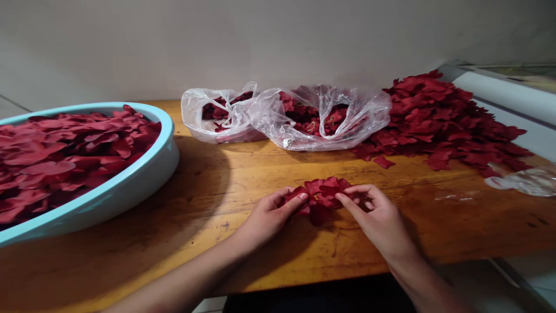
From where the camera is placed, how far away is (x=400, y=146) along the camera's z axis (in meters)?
0.334

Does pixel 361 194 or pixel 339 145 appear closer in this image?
pixel 361 194

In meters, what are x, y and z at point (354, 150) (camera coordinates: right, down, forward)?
(0.179, -0.024, 0.338)

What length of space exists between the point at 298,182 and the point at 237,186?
0.126 m

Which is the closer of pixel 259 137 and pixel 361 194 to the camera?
pixel 361 194

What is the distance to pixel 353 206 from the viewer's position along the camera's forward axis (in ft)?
0.639

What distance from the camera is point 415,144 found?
34.5 cm

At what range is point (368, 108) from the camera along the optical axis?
0.292m

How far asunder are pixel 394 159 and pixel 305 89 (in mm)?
320

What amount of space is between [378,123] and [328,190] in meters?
0.228

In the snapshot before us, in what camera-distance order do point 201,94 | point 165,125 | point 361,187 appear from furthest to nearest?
point 201,94 → point 165,125 → point 361,187

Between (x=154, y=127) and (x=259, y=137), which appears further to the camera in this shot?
(x=259, y=137)

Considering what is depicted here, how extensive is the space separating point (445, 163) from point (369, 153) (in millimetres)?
172

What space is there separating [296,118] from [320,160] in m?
0.188

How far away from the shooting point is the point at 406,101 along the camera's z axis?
1.038 feet

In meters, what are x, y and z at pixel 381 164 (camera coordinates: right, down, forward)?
(0.228, 0.019, 0.316)

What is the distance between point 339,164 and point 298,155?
0.329ft

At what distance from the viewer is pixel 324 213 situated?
236 mm

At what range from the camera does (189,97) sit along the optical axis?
0.330 metres

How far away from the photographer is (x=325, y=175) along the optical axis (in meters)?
0.296

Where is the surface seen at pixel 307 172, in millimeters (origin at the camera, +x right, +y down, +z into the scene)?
(57, 41, 302)

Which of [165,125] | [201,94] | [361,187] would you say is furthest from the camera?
[201,94]

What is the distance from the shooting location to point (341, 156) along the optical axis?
33.9 cm
